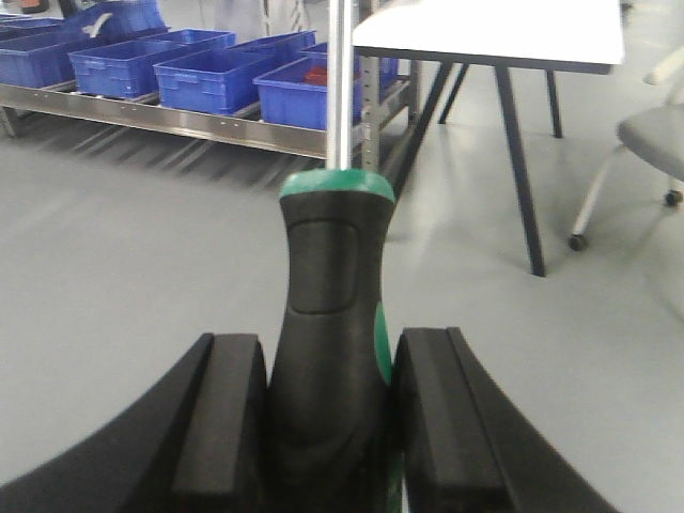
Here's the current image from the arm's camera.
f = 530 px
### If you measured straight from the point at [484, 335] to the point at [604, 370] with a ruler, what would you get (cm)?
31.2 cm.

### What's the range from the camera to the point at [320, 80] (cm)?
213.1 cm.

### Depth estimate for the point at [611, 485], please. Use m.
1.158 m.

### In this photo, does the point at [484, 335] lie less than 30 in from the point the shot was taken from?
No.

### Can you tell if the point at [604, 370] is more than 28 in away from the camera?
Yes.

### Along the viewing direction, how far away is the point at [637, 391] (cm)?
134.7 cm.

